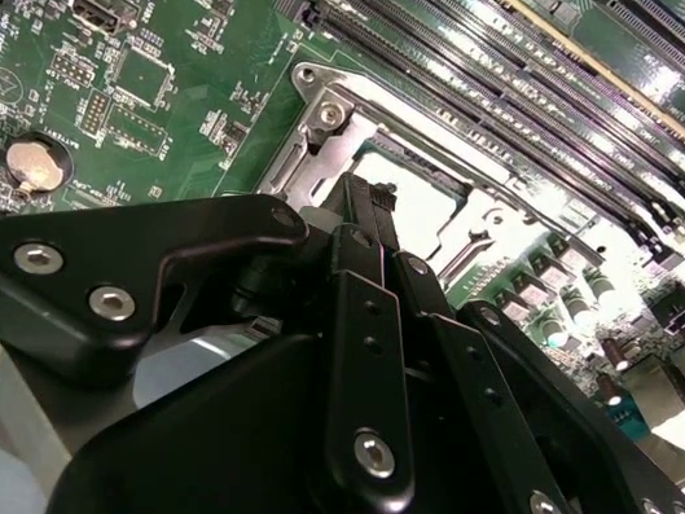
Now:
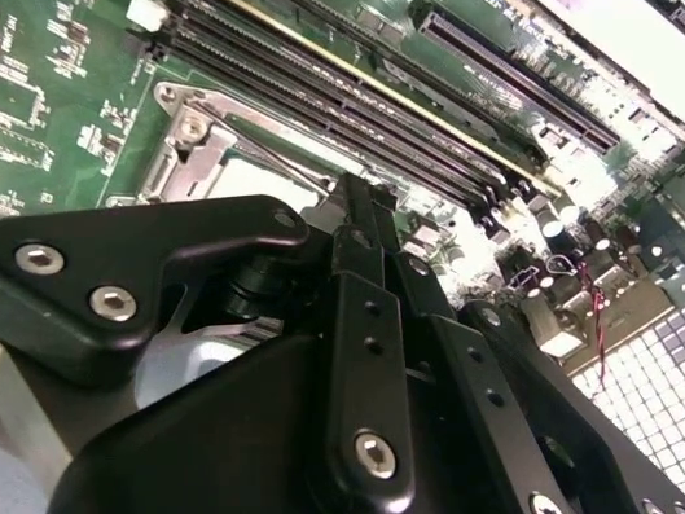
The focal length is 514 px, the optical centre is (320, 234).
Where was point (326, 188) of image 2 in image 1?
[466, 194]
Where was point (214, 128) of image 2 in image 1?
[354, 115]
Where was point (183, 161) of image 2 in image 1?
[313, 153]
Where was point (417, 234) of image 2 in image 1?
[562, 259]
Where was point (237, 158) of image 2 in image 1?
[373, 153]
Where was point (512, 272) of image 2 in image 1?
[669, 313]
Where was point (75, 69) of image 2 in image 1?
[213, 44]
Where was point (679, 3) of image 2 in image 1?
out of view
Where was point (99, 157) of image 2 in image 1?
[219, 147]
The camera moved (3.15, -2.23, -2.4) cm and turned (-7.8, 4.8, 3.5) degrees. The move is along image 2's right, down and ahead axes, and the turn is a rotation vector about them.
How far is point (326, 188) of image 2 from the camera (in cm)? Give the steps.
Match in image 1: (466, 194)
Lens distortion: small
With the camera's turn undone = (466, 194) rotated by (7.8, -4.8, -3.5) degrees = (418, 116)
Parallax in x = 418 - 326 = 92 px
Pixels from centre = 418 - 320 = 98 px
Depth = (focal length · move right - pixels from centre · move ahead) / parallax = (514 · 3.15 - 98 · (-2.4)) / 92 = (1619.1 - (-235.2)) / 92 = 1854.3 / 92 = 20.2 cm
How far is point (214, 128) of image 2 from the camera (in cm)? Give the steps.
Match in image 1: (354, 115)
Lens distortion: small
With the camera's turn undone = (354, 115) rotated by (7.8, -4.8, -3.5) degrees = (302, 38)
Parallax in y = 38 - 128 = -90 px
Pixels from centre = 38 - 234 = -196 px
Depth = (focal length · move down - pixels from centre · move ahead) / parallax = (514 · (-2.23) - (-196) · (-2.4)) / (-90) = (-1146.22 - 470.4) / (-90) = -1616.62 / (-90) = 18.0 cm
